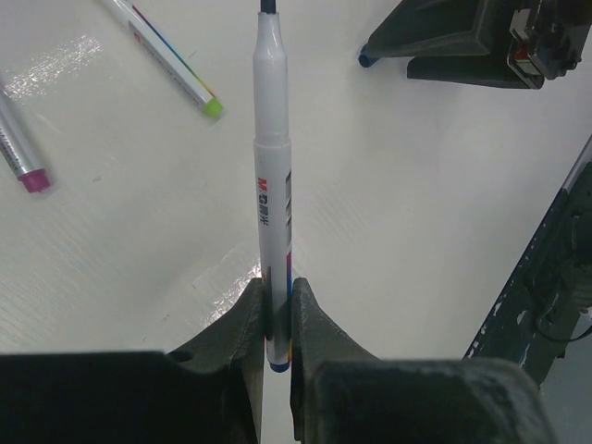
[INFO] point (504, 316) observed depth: 34cm
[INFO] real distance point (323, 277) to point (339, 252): 2cm
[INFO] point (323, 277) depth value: 24cm
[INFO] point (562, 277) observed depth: 38cm
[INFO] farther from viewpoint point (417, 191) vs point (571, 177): point (571, 177)
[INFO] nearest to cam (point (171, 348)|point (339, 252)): point (171, 348)
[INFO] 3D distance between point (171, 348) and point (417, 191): 21cm
